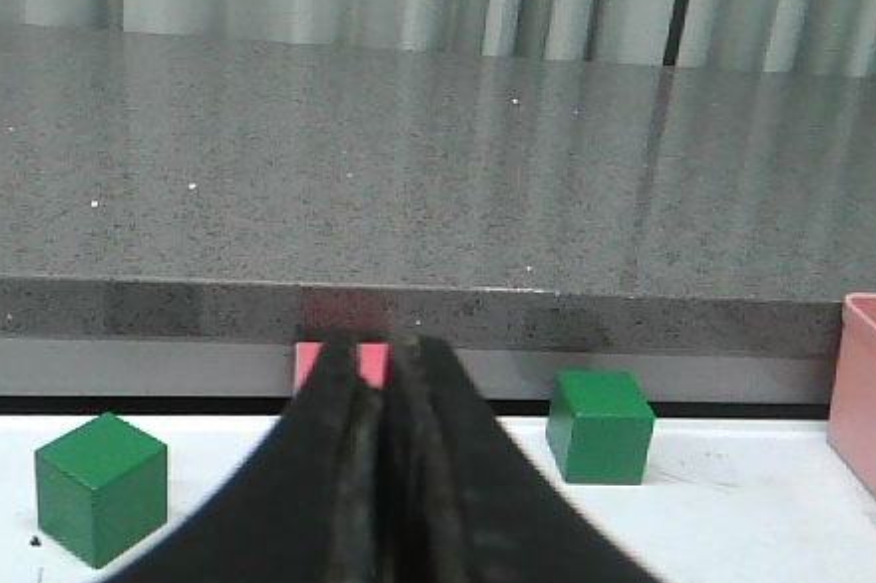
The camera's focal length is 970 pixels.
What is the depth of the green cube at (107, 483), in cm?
49.5
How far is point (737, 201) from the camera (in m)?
0.787
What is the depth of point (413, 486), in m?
0.100
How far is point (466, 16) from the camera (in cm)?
118.8
